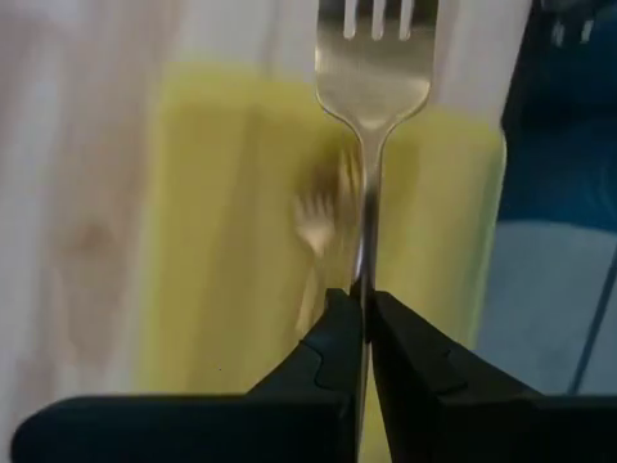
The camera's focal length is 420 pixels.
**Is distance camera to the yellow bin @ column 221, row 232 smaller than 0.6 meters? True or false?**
True

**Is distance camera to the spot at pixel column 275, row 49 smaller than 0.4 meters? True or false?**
True

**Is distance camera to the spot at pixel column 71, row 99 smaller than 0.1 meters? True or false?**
False

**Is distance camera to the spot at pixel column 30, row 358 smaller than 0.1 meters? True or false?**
False

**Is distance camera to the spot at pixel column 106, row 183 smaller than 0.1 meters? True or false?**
False

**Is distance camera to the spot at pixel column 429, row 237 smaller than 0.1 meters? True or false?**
False

